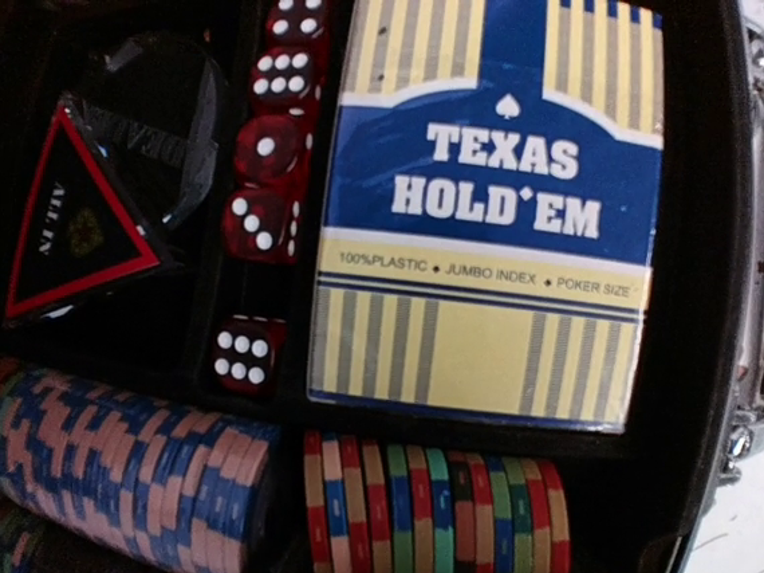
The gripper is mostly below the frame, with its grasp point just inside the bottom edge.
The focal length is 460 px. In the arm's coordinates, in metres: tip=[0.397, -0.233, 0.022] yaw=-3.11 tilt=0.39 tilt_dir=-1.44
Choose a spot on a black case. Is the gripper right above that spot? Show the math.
Black case: at (638, 486)
Going straight down, the gripper lands at: (426, 547)
Gap right in the picture ≈ 0.045 m
Gap up in the picture ≈ 0.018 m
Picture right, in the arm's axes = (cos(yaw), sin(yaw)) = (cos(-3.11), sin(-3.11)) = (-1.000, -0.032)
Picture up, in the arm's axes = (-sin(yaw), cos(yaw)) = (0.032, -1.000)
Move = gap right × picture right + gap up × picture up = 0.045 × (-1.000, -0.032) + 0.018 × (0.032, -1.000) = (-0.044, -0.019) m
Goal = tip + move = (0.397, -0.233) + (-0.044, -0.019) = (0.353, -0.252) m
Length of the move = √((-0.044)² + (-0.019)²) = 0.048 m
Lined up (within 0.02 m)? 0.048 ≥ 0.02, so no
